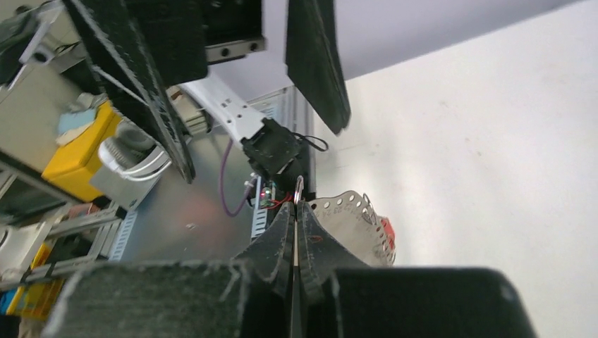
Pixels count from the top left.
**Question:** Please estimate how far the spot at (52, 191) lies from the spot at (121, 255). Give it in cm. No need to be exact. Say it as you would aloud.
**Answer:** Two hundred sixteen centimetres

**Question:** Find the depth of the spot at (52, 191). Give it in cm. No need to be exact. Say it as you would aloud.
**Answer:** Two hundred twenty-six centimetres

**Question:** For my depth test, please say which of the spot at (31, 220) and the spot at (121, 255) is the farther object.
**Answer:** The spot at (31, 220)

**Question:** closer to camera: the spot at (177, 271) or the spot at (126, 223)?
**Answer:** The spot at (177, 271)

